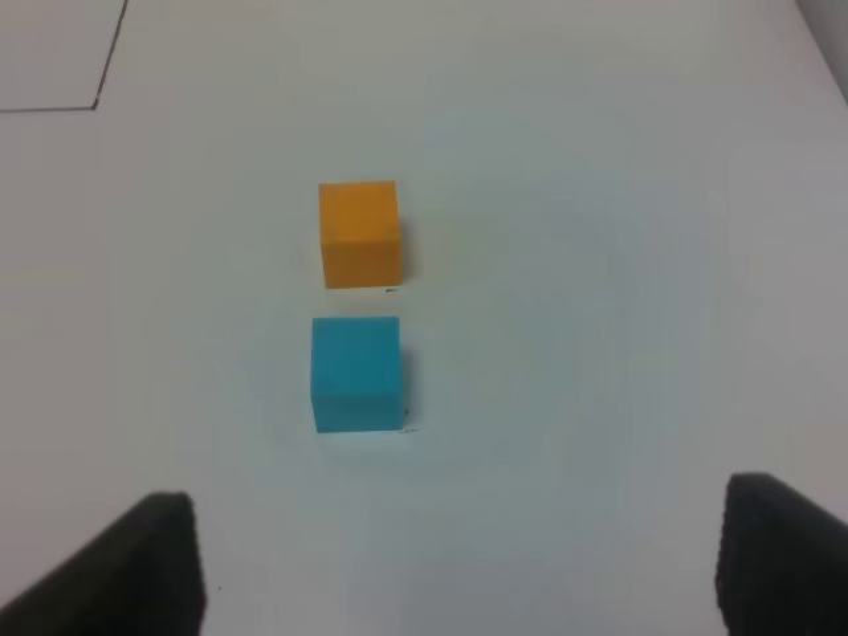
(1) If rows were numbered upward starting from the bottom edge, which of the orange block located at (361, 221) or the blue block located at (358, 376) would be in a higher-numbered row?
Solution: the orange block
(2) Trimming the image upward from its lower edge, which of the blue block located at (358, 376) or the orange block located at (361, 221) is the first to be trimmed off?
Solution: the blue block
